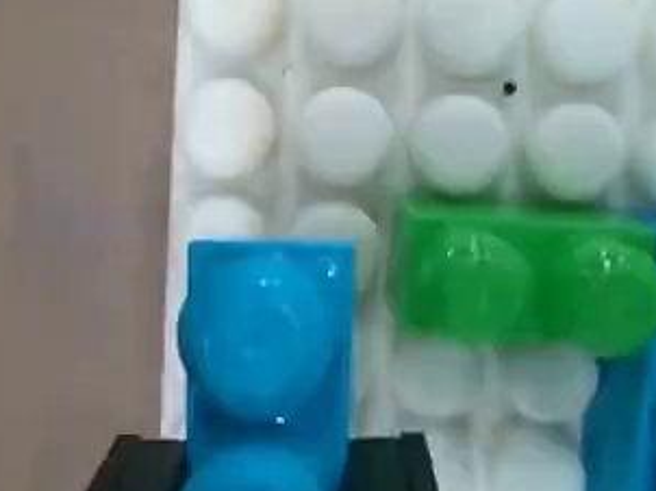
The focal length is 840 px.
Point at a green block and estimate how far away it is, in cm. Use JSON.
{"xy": [483, 274], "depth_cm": 19.0}
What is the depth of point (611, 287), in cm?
19.0
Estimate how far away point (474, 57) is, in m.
0.220
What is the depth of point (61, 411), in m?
0.271
